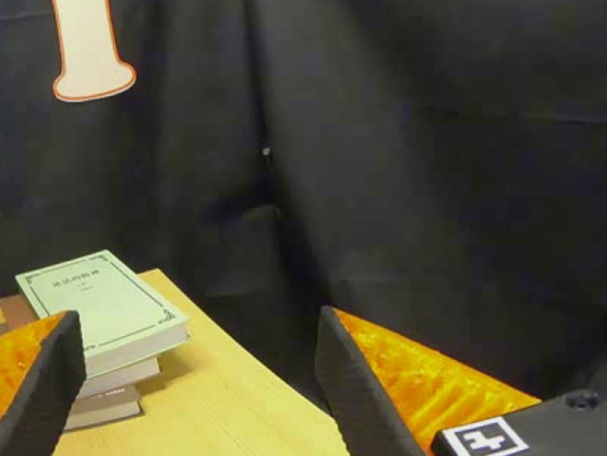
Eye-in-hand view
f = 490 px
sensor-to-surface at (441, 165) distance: 85.2cm
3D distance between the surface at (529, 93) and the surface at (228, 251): 72.7cm
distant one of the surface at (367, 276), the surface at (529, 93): The surface at (367, 276)
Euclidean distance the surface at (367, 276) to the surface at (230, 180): 36.8cm
